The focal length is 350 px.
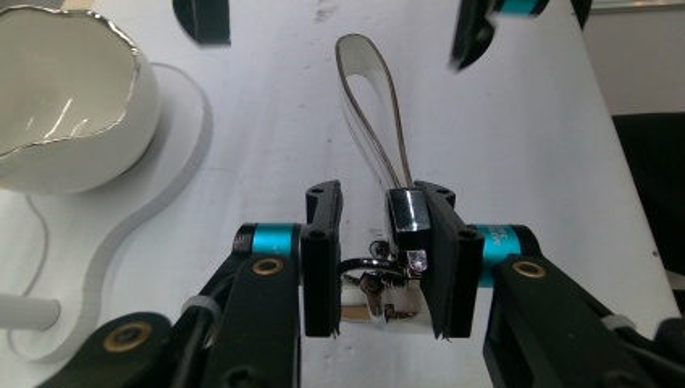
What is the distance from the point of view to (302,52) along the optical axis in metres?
0.321

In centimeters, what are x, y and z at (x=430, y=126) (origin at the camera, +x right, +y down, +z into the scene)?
(6.6, -5.1, 26.5)

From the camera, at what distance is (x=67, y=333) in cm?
23.5

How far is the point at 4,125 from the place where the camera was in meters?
0.248

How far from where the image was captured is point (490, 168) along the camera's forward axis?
0.797 ft

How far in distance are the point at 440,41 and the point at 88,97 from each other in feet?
0.980

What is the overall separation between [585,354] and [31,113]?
1.186ft

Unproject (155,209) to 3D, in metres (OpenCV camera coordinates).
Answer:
(-0.147, 0.012, 0.274)

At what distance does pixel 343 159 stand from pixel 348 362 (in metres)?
0.140

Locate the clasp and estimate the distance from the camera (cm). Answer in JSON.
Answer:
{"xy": [375, 291], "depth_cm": 9.0}

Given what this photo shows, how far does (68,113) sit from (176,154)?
98 mm

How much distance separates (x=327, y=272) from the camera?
0.252ft

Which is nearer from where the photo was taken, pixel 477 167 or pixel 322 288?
pixel 322 288

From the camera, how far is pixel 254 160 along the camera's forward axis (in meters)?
0.281

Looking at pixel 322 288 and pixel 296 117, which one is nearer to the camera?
pixel 322 288

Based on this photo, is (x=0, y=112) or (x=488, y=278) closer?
(x=488, y=278)

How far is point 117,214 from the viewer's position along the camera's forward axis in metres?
0.267

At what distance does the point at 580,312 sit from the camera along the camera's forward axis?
57mm
